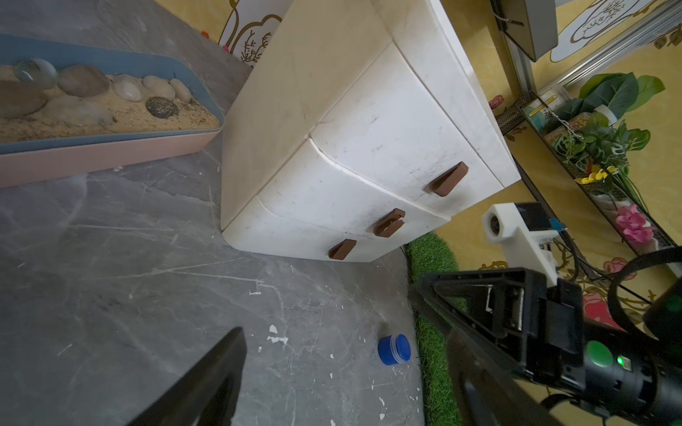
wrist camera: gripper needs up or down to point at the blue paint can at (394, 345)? Down
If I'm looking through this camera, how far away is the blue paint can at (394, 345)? 32.3 cm
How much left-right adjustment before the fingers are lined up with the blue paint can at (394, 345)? Right: 7.0 cm
